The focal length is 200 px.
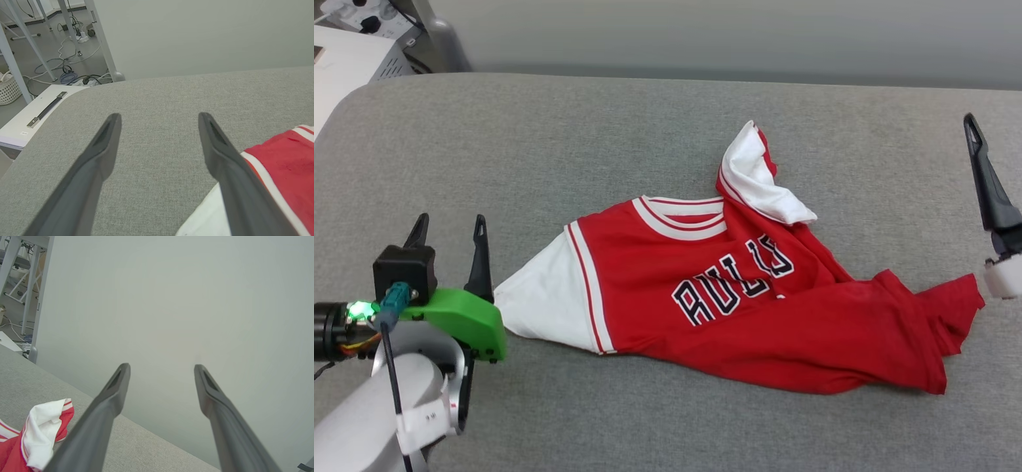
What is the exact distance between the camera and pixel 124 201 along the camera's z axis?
0.732 feet

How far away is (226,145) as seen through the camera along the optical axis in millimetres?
83

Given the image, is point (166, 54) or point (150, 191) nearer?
point (150, 191)

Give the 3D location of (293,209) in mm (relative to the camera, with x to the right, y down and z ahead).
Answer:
(124, 84, 182)

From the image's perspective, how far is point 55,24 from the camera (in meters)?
2.377

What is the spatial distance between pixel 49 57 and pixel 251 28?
1.621 meters

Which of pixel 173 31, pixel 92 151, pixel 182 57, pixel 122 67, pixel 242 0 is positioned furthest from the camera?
pixel 122 67

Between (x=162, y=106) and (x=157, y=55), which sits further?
(x=157, y=55)

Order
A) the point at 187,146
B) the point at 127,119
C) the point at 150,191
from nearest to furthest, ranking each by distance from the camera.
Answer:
the point at 150,191
the point at 187,146
the point at 127,119

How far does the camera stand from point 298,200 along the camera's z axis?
18.5cm

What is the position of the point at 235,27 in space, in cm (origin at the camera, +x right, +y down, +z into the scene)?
(21.9, -25.1, 53.1)

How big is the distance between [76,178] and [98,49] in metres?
1.657

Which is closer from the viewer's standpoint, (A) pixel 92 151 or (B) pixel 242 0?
(A) pixel 92 151

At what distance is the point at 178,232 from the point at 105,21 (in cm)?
57.9

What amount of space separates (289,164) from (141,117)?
20.3 centimetres

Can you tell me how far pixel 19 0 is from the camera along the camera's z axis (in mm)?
2182

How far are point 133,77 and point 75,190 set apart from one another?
0.660m

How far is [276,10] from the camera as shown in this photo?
1.591ft

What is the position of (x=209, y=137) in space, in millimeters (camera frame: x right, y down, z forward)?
(23, 9, 88)

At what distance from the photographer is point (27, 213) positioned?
236 mm

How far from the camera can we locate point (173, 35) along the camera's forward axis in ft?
1.872

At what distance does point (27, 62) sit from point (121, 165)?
1.761 metres

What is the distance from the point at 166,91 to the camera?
0.364 meters
